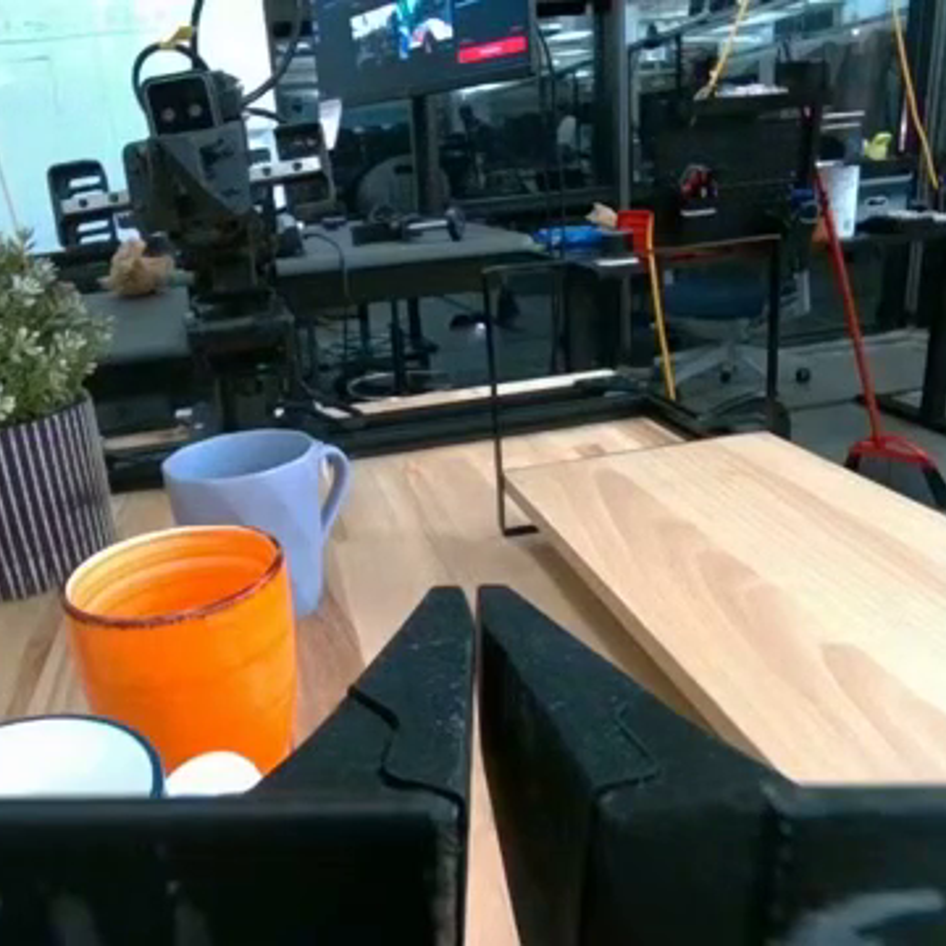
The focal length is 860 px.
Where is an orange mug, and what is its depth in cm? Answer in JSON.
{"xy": [219, 666], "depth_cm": 31.4}
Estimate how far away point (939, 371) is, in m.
2.99
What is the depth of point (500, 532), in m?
0.59
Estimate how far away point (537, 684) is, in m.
0.08
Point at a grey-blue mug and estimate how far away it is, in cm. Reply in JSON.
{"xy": [227, 495], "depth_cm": 45.3}
